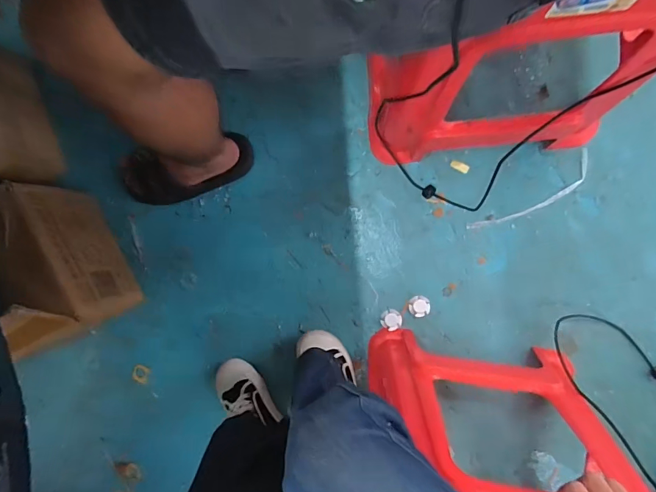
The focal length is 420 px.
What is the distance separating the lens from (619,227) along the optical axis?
0.769 metres

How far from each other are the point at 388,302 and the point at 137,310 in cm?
52.5

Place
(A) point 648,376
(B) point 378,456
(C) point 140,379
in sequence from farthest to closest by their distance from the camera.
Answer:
(C) point 140,379 → (A) point 648,376 → (B) point 378,456

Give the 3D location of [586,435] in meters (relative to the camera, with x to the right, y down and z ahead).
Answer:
(0.327, 0.240, 0.533)

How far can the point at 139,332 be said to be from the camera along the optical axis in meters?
0.902

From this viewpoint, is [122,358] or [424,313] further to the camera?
[122,358]

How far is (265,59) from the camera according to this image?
0.333 m

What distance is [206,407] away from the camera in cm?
89.9

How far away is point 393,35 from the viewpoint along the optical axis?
0.297m

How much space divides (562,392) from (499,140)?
411 millimetres

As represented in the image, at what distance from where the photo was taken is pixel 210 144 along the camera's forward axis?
560mm

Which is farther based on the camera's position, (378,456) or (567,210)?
(567,210)

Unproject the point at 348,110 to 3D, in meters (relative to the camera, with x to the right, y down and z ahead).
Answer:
(0.040, -0.268, 0.831)

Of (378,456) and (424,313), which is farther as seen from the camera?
(424,313)

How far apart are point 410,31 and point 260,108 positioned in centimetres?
56.6

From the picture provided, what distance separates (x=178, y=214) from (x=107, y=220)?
163 mm

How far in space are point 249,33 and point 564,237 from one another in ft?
2.304

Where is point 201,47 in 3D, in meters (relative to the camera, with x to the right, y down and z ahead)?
(-0.097, -0.152, 0.322)

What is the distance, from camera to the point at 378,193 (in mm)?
822

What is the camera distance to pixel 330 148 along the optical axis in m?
0.846

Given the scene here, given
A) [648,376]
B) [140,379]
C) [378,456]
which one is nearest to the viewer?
[378,456]

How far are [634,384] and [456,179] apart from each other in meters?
0.494

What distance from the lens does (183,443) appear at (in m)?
0.908
